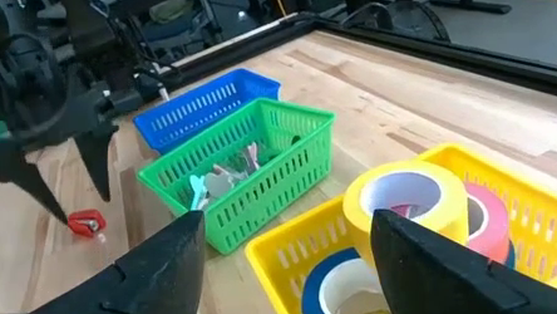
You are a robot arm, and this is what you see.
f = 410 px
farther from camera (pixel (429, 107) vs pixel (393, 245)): Pixel (429, 107)
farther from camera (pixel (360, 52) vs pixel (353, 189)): Pixel (360, 52)
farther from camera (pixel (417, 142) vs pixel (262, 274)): Pixel (417, 142)
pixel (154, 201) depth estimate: 42 centimetres
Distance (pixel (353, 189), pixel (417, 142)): 18 centimetres
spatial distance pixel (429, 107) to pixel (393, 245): 37 centimetres
